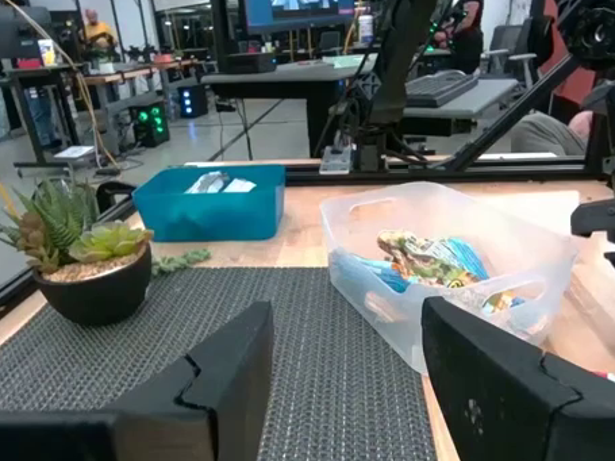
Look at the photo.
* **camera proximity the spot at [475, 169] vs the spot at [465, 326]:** spot at [465, 326]
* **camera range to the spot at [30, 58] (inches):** 146.7
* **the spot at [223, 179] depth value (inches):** 24.4
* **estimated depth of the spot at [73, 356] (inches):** 14.0
